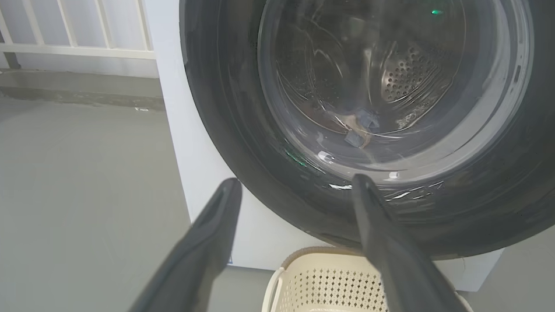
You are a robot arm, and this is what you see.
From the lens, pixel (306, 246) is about 56 centimetres away.
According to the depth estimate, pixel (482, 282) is 53 centimetres from the camera.
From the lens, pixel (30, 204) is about 83 centimetres away.
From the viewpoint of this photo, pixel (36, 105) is 141 centimetres away.
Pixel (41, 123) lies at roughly 124 centimetres from the camera.
